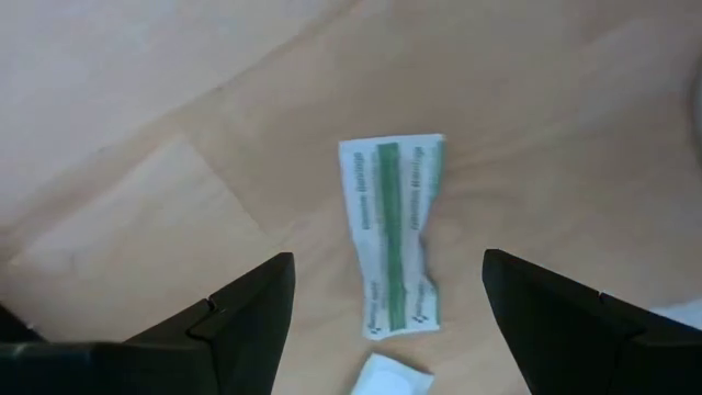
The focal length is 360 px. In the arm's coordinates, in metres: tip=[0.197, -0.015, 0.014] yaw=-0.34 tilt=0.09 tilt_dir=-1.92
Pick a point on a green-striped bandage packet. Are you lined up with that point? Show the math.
Green-striped bandage packet: pixel (391, 165)
Where the gripper would land: (381, 227)
Gap right in the image ≈ 0.002 m
Gap up in the image ≈ 0.024 m
Image right, in the arm's axes = (cos(yaw), sin(yaw)) = (cos(-0.34), sin(-0.34)) = (0.943, -0.333)
Image up, in the arm's axes = (-sin(yaw), cos(yaw)) = (0.333, 0.943)
Move = gap right × image right + gap up × image up = 0.002 × (0.943, -0.333) + 0.024 × (0.333, 0.943) = (0.010, 0.022) m
Goal = tip + move = (0.197, -0.015) + (0.010, 0.022) = (0.207, 0.007) m
Length of the move = √(0.010² + 0.022²) = 0.024 m
Lined up (within 0.02 m)? 0.024 ≥ 0.02, so no
